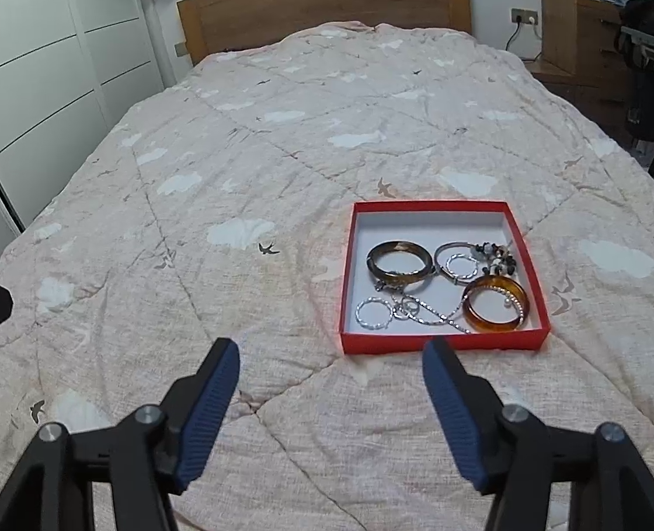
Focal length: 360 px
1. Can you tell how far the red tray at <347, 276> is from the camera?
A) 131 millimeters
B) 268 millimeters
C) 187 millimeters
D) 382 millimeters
D
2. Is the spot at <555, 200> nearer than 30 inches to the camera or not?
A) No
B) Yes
B
